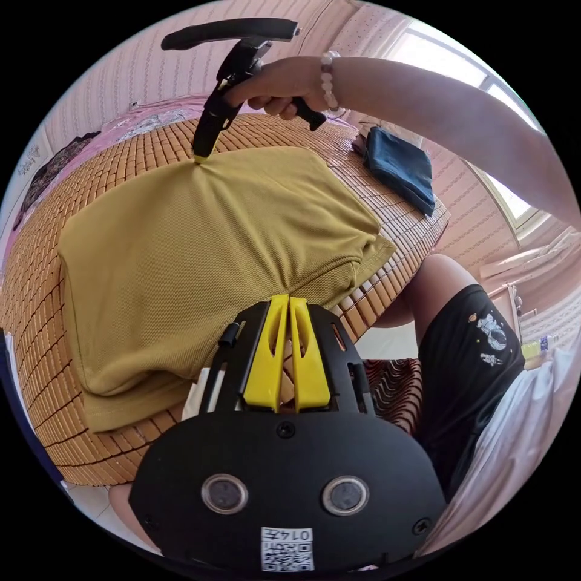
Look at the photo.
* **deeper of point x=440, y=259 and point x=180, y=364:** point x=440, y=259
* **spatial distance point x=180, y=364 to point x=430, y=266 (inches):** 16.9
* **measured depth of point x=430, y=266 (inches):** 11.2
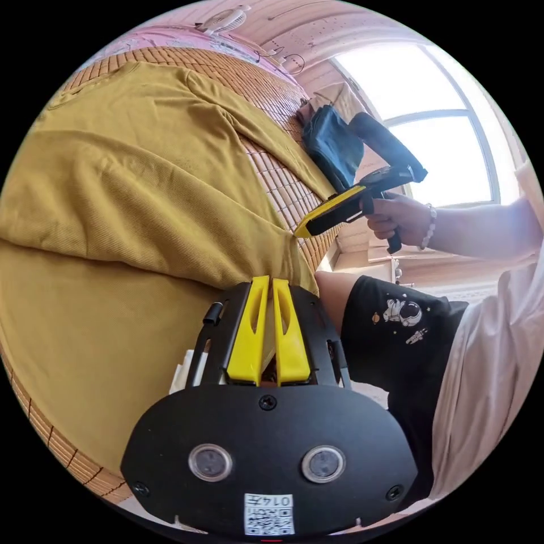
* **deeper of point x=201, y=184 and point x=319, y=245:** point x=319, y=245
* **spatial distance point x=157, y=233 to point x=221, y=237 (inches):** 2.3
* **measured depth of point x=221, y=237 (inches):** 5.6
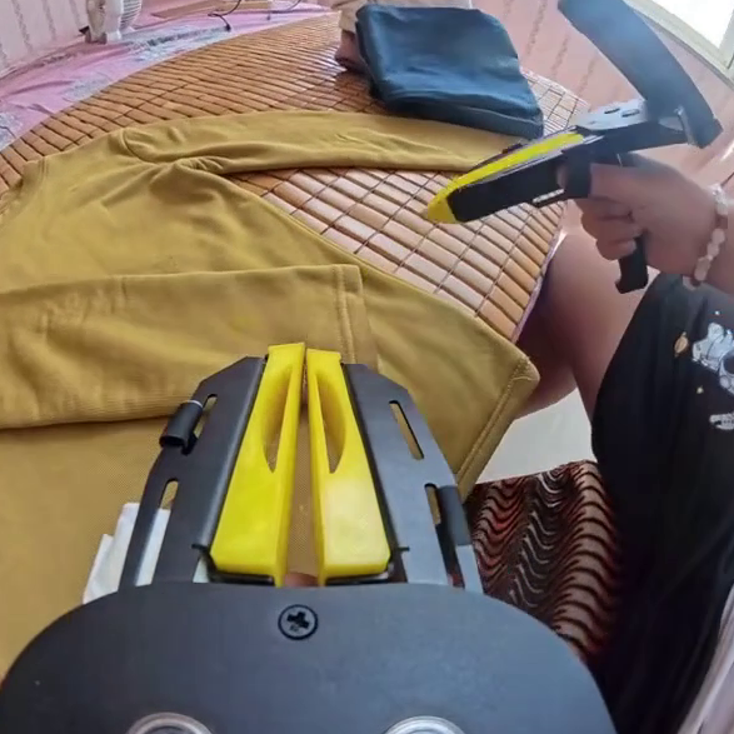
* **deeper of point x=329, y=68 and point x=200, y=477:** point x=329, y=68
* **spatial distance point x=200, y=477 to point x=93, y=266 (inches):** 10.0
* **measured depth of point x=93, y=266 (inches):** 8.6
